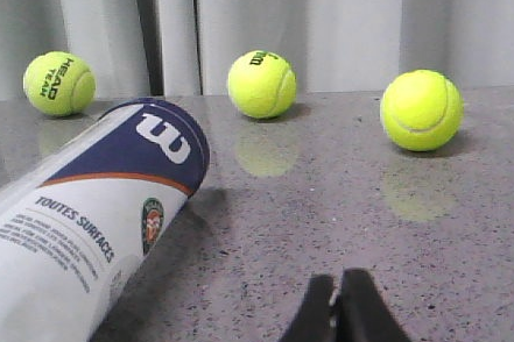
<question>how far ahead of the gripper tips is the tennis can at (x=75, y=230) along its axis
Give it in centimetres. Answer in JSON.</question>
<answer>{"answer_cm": 11}</answer>
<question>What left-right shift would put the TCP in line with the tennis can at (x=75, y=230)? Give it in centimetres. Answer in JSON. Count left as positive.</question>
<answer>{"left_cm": 11}</answer>
